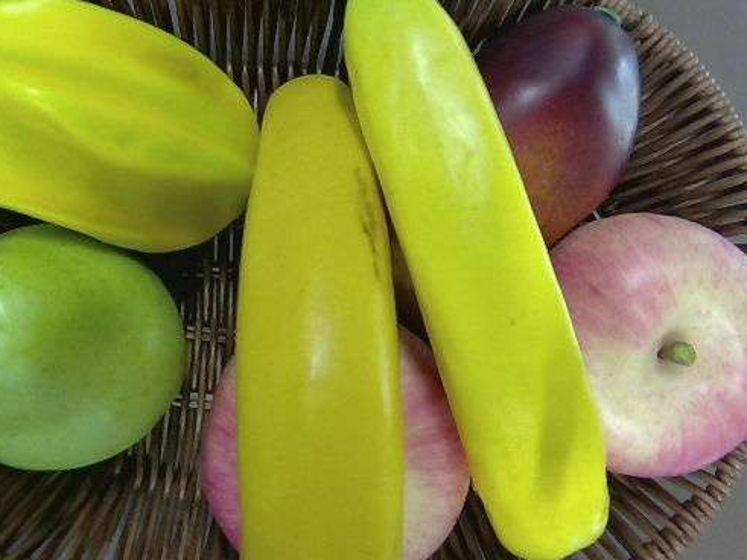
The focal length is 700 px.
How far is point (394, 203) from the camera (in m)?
0.183
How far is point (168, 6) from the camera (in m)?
0.251
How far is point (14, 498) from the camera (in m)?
0.232
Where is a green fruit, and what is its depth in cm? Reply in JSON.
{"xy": [69, 370], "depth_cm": 18.4}
